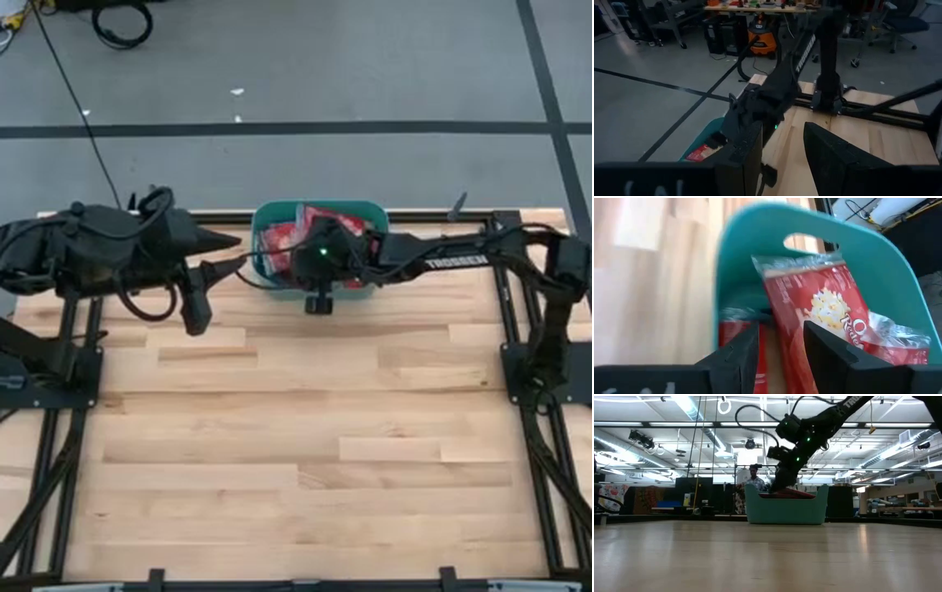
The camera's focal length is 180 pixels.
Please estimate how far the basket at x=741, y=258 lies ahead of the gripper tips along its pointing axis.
About 2.2 inches
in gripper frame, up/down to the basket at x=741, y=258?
1.3 inches up
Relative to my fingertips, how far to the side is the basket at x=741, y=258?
1.3 inches to the left
